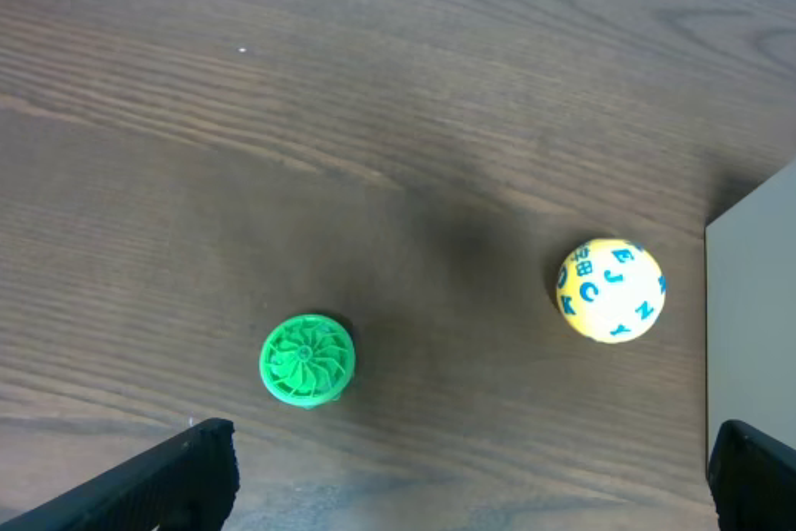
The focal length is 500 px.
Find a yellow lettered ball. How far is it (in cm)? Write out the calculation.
Location: (609, 290)
Edges: (562, 266), (658, 314)
Size in the image = √((658 - 562)² + (314 - 266)²) = 107 px
Actual size ≈ 6.2 cm
Depth = focal length · actual size / size in the image = 500 · 6.2 / 107 = 29.0 cm
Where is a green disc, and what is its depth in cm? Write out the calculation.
Location: (309, 359)
Edges: (259, 360), (355, 360)
Size in the image = 355 - 259 = 96 px
Actual size ≈ 5.2 cm
Depth = focal length · actual size / size in the image = 500 · 5.2 / 96 = 27.1 cm
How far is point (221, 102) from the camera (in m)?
0.360
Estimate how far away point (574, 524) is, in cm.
29.2
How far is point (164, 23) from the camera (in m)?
0.378
